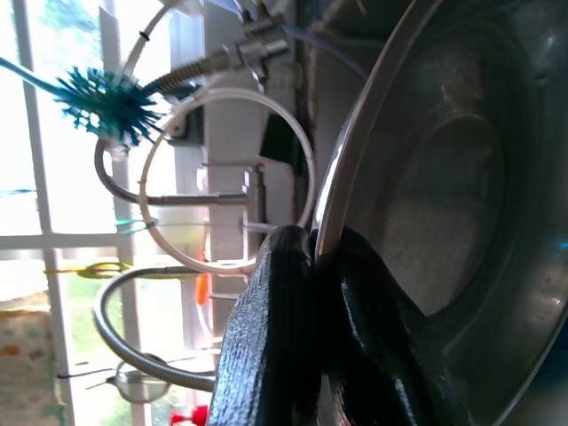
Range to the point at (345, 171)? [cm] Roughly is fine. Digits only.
7

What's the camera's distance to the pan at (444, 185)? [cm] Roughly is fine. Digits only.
14

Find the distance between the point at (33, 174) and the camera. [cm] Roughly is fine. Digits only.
49

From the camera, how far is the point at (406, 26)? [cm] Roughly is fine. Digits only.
7

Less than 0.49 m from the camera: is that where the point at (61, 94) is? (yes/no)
yes

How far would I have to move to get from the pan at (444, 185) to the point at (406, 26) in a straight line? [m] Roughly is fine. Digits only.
0.08

